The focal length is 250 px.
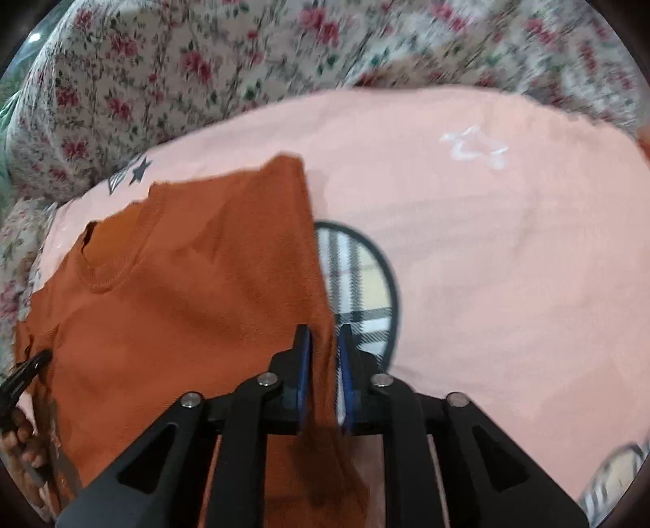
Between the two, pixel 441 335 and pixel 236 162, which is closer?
pixel 441 335

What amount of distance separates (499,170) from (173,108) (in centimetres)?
36.6

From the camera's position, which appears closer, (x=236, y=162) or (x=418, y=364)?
(x=418, y=364)

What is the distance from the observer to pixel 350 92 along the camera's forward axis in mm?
220

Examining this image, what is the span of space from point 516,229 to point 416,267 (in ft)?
0.247

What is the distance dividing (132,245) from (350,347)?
23.0 cm

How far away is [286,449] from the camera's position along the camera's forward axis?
0.097m

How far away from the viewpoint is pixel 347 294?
13.9 centimetres

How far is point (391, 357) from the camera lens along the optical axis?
11.8 cm

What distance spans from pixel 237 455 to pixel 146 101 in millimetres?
379

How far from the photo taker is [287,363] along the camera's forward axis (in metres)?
0.087

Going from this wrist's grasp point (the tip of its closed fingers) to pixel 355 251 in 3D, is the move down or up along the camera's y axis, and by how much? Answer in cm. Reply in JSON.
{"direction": "up", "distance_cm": 4.6}

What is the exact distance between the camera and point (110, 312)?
0.169 m

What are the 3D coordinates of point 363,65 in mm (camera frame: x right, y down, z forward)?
(44, -218, 200)

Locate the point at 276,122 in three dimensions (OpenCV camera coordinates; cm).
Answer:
(-4.7, -15.0, 22.4)

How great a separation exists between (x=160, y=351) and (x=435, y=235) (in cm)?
19.9

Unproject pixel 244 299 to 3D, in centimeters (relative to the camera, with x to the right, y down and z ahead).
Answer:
(-4.6, 1.9, 14.3)

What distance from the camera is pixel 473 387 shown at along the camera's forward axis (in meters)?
0.097

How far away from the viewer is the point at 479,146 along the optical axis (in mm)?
156

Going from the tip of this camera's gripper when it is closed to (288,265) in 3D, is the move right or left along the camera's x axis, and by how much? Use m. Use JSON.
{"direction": "left", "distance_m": 0.020}

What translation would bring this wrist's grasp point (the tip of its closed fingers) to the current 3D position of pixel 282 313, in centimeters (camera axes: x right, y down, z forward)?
(-2.3, -1.2, 0.4)

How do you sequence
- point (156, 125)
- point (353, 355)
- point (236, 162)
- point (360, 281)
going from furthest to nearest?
1. point (156, 125)
2. point (236, 162)
3. point (360, 281)
4. point (353, 355)

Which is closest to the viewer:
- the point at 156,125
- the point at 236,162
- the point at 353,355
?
the point at 353,355

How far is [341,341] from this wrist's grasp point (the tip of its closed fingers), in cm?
2.6

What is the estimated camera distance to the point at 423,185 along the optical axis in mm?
154

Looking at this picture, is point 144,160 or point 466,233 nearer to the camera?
point 466,233

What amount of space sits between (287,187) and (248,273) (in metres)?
0.061
